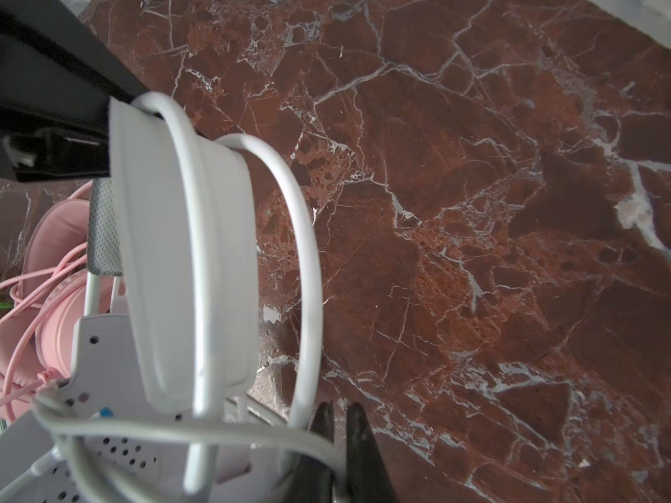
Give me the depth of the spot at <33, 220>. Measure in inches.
15.4 inches.

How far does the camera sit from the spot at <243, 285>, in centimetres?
9.6 centimetres.

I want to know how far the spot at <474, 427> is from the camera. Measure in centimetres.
20.8 centimetres.

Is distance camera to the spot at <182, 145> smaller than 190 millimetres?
Yes.

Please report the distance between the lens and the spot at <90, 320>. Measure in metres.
0.167 metres.

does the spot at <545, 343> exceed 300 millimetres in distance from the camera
No.

